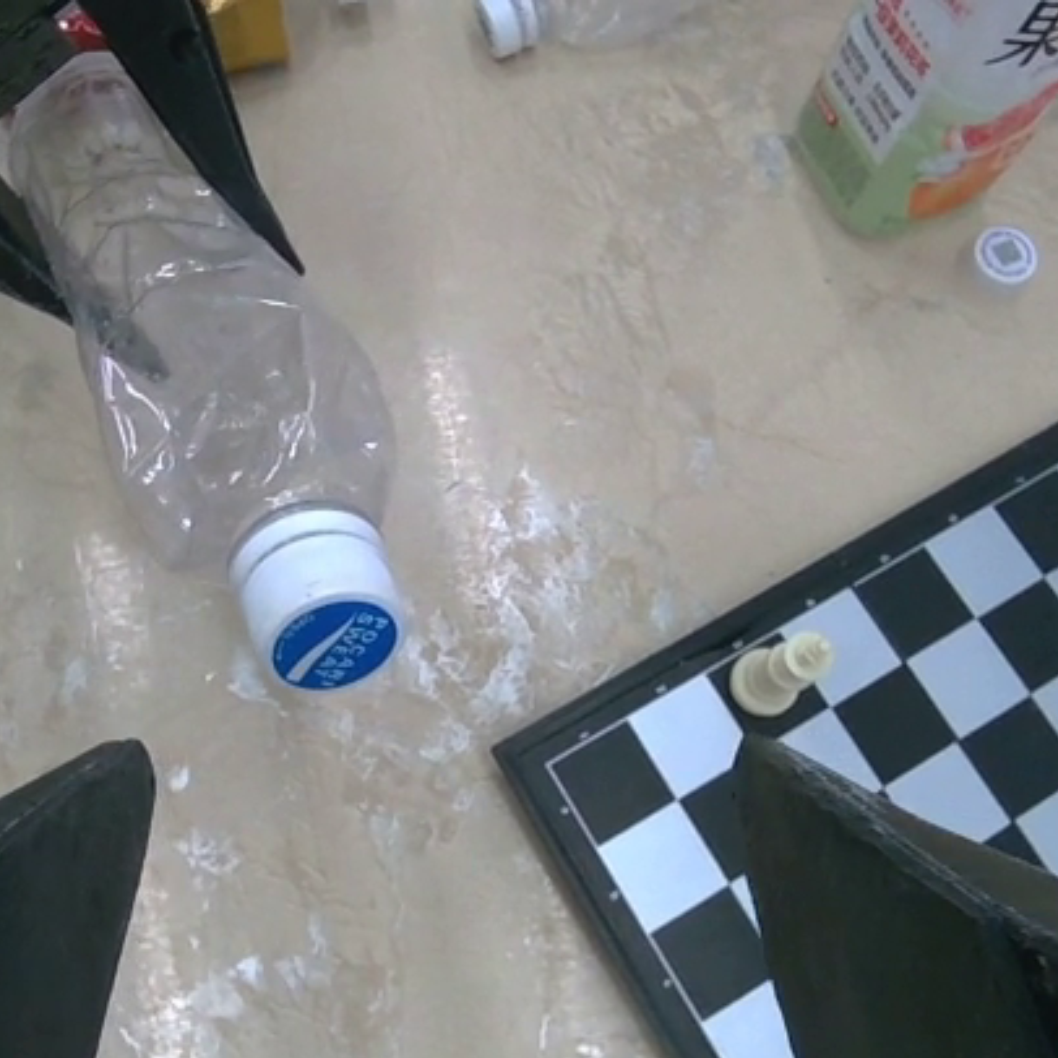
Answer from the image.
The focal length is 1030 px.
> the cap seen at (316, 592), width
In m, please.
Approximately 0.03m.
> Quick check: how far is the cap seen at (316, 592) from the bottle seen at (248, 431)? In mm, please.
Best guess: 43mm.
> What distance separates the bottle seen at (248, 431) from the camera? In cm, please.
Somewhere near 21cm.
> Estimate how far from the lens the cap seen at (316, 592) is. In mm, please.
About 187mm from the camera.
